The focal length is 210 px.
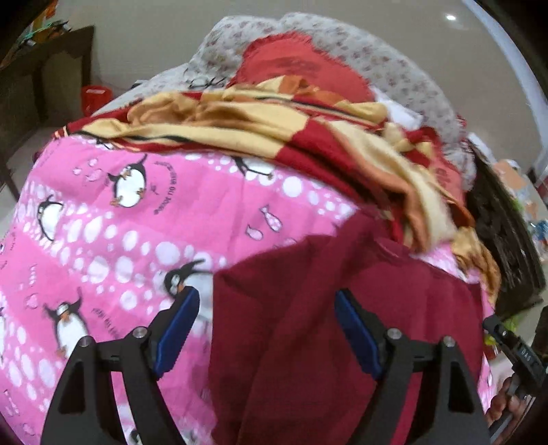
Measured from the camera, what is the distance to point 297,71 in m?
0.404

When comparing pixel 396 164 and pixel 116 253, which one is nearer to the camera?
pixel 116 253

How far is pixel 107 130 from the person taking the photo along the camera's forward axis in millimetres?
188

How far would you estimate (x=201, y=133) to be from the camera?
0.563 ft

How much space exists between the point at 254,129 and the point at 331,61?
0.450m

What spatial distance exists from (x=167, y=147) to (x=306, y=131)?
15.4 cm

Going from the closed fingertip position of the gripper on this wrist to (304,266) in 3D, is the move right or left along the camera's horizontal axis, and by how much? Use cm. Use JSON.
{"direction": "right", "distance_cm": 2.8}

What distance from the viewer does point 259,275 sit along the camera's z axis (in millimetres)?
135

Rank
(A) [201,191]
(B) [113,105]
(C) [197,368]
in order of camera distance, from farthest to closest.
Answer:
(B) [113,105] → (A) [201,191] → (C) [197,368]

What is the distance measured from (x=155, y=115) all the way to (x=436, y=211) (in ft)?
1.307

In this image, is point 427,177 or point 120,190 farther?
point 427,177

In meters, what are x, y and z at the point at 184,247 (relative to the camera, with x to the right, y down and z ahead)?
(-0.057, 0.009, 0.143)

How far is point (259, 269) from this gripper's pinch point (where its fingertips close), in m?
0.013

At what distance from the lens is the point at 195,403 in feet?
0.367

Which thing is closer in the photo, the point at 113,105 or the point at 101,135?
the point at 101,135

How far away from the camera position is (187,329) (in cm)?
9.1

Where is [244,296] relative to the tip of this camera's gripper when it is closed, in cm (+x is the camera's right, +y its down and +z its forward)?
(-1.3, 0.5, 0.0)

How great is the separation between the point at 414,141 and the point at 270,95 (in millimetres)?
290

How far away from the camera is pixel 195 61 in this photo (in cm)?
52.2

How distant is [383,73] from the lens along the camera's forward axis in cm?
47.3

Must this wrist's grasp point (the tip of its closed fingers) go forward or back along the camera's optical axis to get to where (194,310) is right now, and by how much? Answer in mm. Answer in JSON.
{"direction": "back", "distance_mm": 28}

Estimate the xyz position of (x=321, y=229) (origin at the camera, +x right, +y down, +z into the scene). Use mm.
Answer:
(50, -4, 180)

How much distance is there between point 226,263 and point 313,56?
577 millimetres

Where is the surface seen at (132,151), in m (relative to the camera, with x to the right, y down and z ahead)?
(-0.131, -0.082, 0.167)

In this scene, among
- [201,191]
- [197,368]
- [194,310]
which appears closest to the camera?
[194,310]

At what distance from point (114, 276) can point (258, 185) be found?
5.56 inches

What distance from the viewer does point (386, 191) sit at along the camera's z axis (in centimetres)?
20.8
